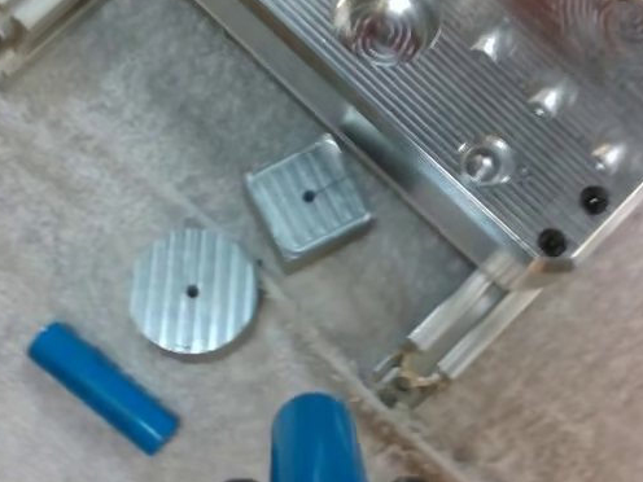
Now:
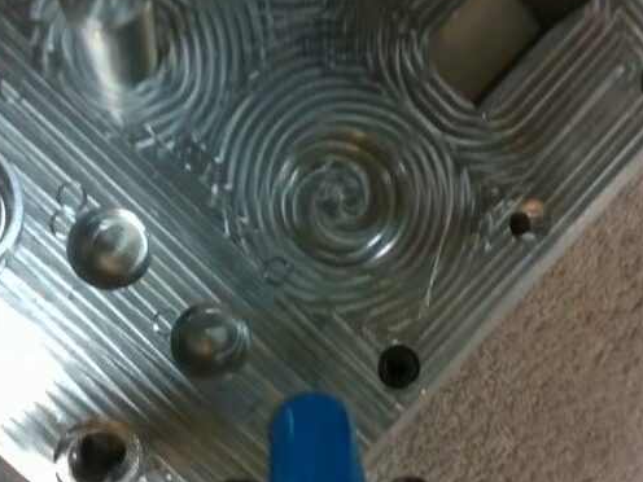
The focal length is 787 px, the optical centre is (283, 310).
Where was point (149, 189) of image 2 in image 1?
[513, 6]
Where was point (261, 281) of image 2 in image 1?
[584, 61]
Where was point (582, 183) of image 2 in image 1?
out of view
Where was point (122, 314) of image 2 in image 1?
[498, 76]
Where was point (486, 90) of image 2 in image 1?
out of view
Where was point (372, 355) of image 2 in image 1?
out of view
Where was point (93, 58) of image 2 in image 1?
out of view
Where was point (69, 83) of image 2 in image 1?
out of view
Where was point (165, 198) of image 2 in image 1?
[522, 11]
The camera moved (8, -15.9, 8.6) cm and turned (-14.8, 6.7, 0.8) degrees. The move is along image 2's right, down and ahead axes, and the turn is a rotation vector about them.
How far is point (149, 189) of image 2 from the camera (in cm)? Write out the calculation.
In image 1: (513, 6)
Lens distortion: small
Without the rotation = (513, 6) rotated by (14.8, -6.7, -0.8) degrees = (436, -249)
Parallax in y = -249 − 189 = -438 px
Pixels from centre = -249 − 310 = -559 px
Depth = (focal length × move down − pixels from centre × move ahead) ÷ parallax = (787 × (-15.9) − (-559) × 8.6) ÷ (-438) = (-12513.3 − (-4807.4)) ÷ (-438) = -7705.9 ÷ (-438) = 17.6 cm
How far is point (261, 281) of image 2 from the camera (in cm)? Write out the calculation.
In image 1: (584, 61)
Lens distortion: small
Without the rotation = (584, 61) rotated by (14.8, -6.7, -0.8) degrees = (507, -177)
Parallax in y = -177 − 281 = -458 px
Pixels from centre = -177 − 310 = -487 px
Depth = (focal length × move down − pixels from centre × move ahead) ÷ parallax = (787 × (-15.9) − (-487) × 8.6) ÷ (-458) = (-12513.3 − (-4188.2)) ÷ (-458) = -8325.1 ÷ (-458) = 18.2 cm
